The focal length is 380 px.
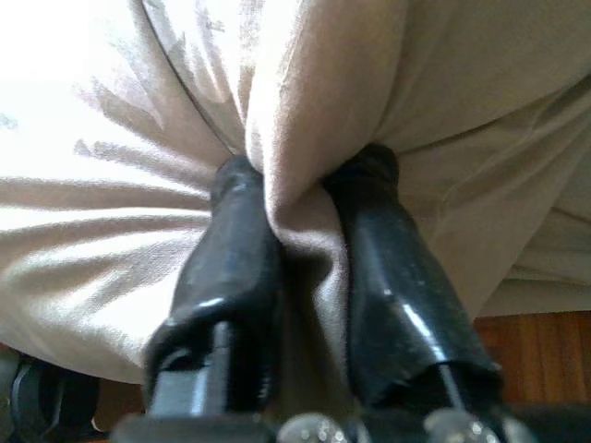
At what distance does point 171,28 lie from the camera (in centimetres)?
8.5

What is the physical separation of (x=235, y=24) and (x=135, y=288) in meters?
0.070

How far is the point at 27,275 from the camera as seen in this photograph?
10.7 cm

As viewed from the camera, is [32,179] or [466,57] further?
[32,179]

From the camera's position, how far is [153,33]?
88 millimetres

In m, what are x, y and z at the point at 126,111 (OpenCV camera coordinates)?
(-0.042, -0.028, 0.094)

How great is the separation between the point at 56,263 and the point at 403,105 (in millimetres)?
102

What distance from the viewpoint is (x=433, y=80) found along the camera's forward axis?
0.249ft

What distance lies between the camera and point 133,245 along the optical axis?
0.322ft

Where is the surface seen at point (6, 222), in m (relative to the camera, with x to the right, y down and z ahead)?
(-0.080, 0.001, 0.103)

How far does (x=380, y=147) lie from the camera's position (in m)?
0.083

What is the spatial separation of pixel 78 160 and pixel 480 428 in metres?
0.109

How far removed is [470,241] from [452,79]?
53 millimetres

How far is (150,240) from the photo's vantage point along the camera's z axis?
9.8 cm

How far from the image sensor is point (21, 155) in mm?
104

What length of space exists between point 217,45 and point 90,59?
0.134 ft

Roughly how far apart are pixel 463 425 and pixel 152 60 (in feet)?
0.325

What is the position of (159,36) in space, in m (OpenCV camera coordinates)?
(-0.032, -0.044, 0.088)

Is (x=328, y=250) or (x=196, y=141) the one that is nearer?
(x=328, y=250)

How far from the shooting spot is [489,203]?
0.345 ft
